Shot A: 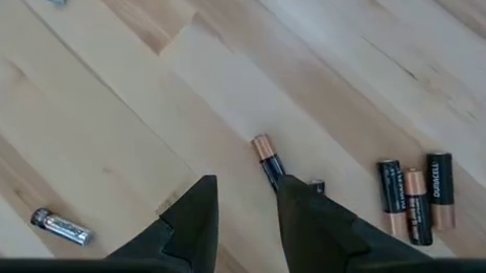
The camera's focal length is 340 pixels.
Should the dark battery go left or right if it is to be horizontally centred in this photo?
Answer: left
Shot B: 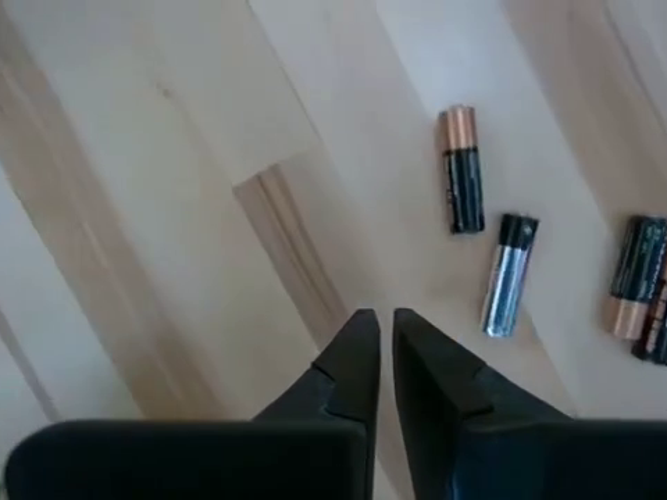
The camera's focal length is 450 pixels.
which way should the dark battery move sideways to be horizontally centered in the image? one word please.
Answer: left
